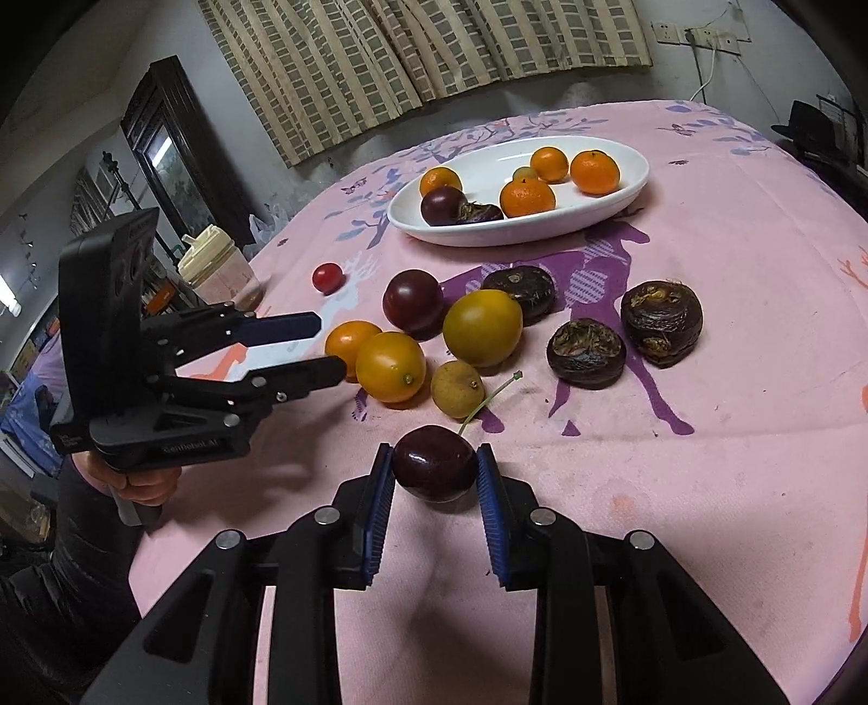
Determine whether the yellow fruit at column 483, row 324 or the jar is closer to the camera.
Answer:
the yellow fruit
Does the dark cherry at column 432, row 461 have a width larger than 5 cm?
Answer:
no
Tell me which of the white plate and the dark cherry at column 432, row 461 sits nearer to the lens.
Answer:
the dark cherry
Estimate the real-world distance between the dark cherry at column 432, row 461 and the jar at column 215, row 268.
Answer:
37.3 cm
